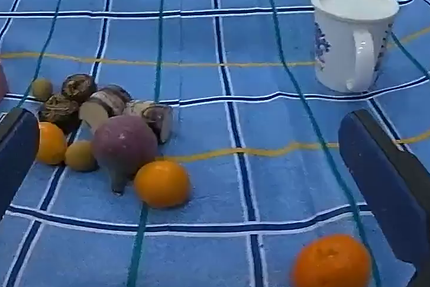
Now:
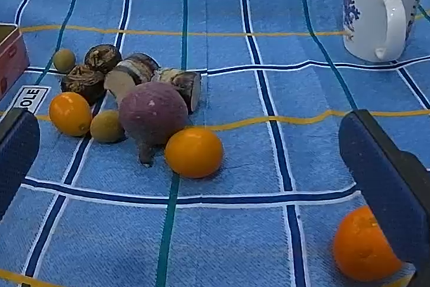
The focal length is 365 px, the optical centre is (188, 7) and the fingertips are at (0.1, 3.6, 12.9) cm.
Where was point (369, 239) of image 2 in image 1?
[329, 268]
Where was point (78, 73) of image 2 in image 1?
[54, 103]
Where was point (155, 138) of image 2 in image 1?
[126, 169]
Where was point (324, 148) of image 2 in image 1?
[289, 179]
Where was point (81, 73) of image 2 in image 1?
[57, 103]
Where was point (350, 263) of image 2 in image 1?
out of view
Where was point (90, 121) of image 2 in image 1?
[64, 150]
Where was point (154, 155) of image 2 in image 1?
[125, 184]
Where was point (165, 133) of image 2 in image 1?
[135, 164]
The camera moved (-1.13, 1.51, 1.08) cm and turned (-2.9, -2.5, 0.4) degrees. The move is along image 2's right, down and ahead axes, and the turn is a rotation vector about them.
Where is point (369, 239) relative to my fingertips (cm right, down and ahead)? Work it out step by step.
In image 1: (329, 268)
Lens distortion: too large to triangulate
Estimated depth: about 14.3 cm
Right of the camera: about 9.4 cm
Down from the camera: about 12.0 cm
Offset = (right, down, depth) - fingertips = (9.4, 12.0, 14.3) - (0.1, 3.6, 12.9) = (9.3, 8.4, 1.4) cm
Between the fingers? no
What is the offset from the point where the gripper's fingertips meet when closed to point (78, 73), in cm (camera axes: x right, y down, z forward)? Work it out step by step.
In image 1: (54, 103)
Lens distortion: too large to triangulate
Estimated depth: about 33.0 cm
Right of the camera: about -10.4 cm
Down from the camera: about 6.3 cm
Offset = (right, down, depth) - fingertips = (-10.4, 6.3, 33.0) - (0.1, 3.6, 12.9) = (-10.5, 2.7, 20.1) cm
Between the fingers? no
